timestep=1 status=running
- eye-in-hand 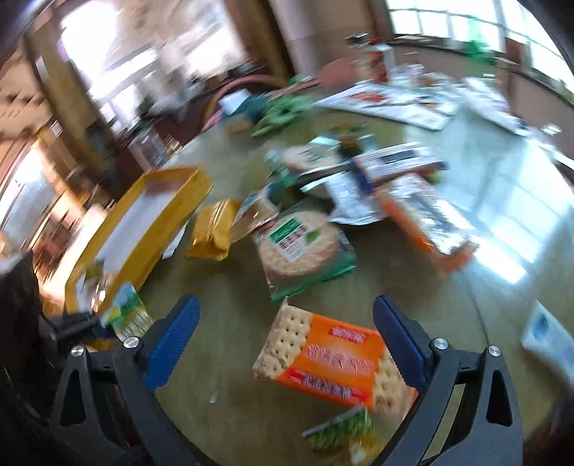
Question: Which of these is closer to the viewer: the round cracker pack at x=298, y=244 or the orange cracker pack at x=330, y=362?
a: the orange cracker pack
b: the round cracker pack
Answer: a

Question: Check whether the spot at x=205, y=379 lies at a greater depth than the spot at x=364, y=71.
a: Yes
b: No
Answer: b

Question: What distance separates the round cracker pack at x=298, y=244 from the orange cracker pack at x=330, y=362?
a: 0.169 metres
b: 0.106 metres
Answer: b

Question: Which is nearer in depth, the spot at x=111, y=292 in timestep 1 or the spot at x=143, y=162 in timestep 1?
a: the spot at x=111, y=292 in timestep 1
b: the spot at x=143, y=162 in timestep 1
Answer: a

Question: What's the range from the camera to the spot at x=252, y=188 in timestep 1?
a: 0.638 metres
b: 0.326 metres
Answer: b

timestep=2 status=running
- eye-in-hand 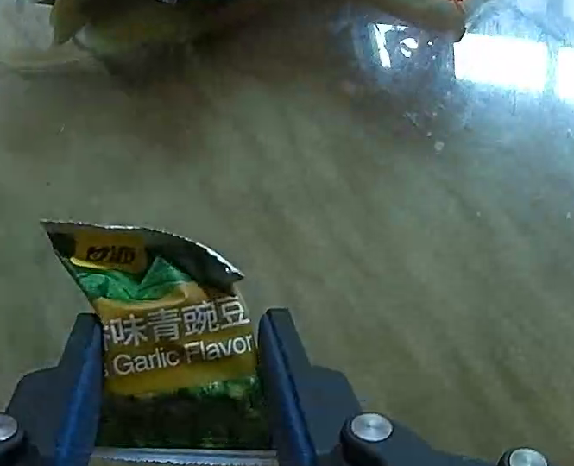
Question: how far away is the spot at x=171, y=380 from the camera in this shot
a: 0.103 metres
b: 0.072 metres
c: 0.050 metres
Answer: a

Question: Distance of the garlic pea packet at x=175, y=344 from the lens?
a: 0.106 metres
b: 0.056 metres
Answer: a

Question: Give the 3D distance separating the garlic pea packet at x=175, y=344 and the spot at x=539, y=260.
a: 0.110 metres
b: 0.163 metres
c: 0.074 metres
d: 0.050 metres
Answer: a

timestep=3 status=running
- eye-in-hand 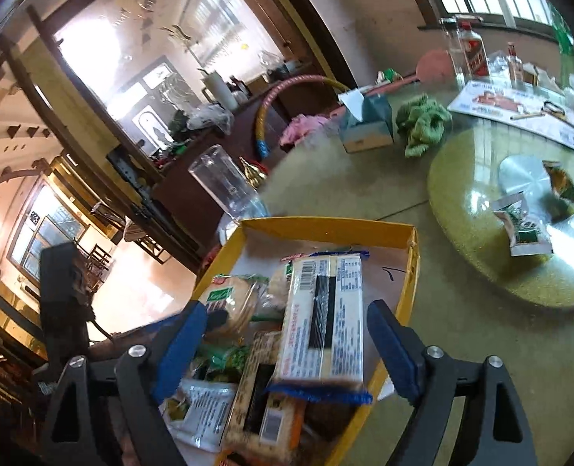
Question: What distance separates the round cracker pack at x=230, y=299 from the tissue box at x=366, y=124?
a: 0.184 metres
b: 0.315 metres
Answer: b

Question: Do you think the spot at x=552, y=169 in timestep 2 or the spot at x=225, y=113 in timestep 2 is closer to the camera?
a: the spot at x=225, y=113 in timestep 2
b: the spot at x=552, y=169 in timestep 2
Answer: b

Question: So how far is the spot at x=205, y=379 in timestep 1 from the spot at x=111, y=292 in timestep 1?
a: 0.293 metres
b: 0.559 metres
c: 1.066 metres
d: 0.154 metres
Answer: d

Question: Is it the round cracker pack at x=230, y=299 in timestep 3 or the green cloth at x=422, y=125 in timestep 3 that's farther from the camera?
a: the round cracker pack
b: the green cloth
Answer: b

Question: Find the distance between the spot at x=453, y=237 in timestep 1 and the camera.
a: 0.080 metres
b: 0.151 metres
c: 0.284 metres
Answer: b

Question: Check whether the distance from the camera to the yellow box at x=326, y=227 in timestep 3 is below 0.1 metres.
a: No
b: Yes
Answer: a

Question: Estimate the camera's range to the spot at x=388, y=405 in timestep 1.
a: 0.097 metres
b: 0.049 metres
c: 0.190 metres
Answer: a

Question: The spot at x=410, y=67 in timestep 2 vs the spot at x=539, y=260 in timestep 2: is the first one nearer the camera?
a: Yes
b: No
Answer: b

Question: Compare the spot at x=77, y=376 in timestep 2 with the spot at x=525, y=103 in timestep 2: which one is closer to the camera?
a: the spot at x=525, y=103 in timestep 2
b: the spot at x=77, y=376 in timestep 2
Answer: b

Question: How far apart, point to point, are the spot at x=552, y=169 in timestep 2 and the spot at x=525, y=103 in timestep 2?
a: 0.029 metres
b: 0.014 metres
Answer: a

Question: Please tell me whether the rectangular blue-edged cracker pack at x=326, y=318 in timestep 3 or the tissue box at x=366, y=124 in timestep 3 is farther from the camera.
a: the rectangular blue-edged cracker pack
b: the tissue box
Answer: b

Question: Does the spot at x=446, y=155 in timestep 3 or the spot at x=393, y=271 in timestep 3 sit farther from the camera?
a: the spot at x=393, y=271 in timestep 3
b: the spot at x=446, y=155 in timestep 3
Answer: b

